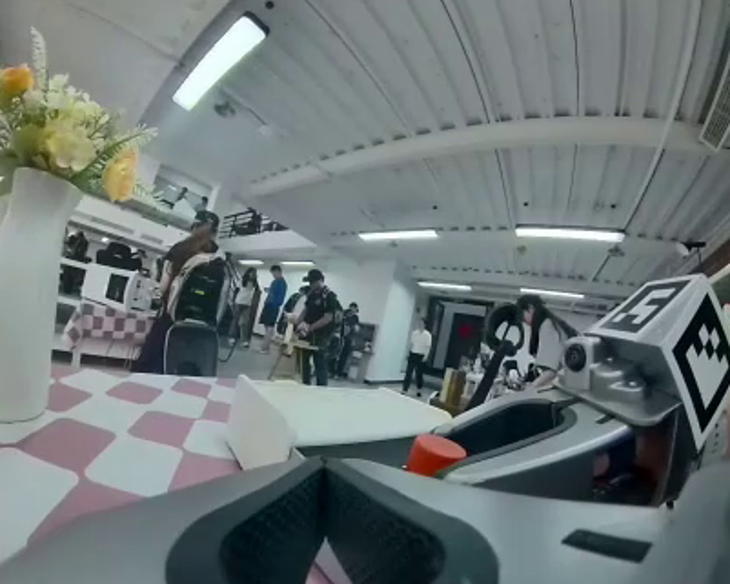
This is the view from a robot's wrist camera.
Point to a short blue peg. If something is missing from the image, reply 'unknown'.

unknown

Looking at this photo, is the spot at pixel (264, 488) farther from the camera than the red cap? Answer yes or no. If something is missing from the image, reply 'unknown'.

No.

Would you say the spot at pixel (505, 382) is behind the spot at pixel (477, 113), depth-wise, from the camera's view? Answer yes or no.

Yes.

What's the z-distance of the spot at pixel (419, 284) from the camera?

About 5.37 m.

